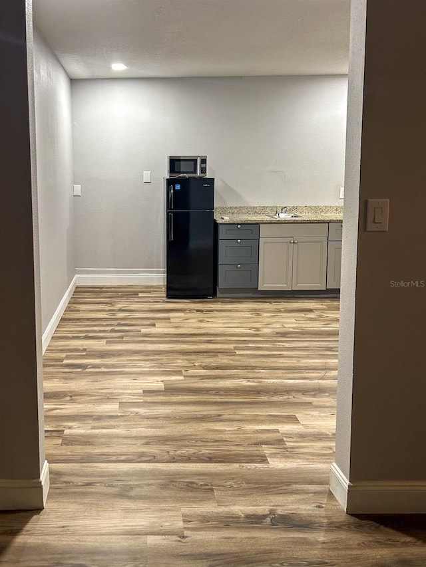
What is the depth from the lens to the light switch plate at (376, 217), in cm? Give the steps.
Opposite edges: (377, 199), (377, 231)
True span across the view ≈ 11.8 cm
Span in the image = 231 - 199 = 32 px
Focal length ≈ 630 px
Depth = focal length · true span / span in the image = 630 · 11.8 / 32 = 232.3 cm
